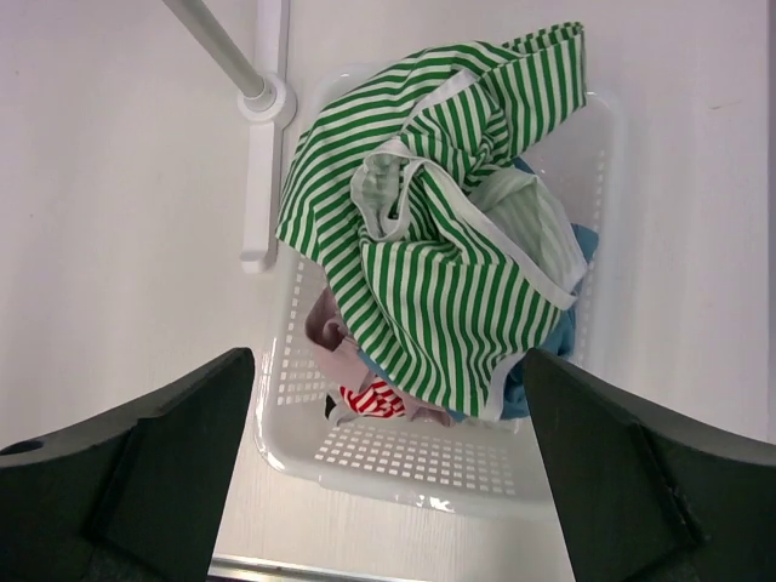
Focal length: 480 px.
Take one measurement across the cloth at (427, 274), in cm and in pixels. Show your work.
True size ≈ 25.2 cm
Edge pixels: (423, 399), (435, 49)
Size in the image = √((435 − 423)² + (399 − 49)²) = 350 px
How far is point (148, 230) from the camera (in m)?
0.52
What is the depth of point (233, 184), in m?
0.52
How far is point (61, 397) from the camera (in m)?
0.51
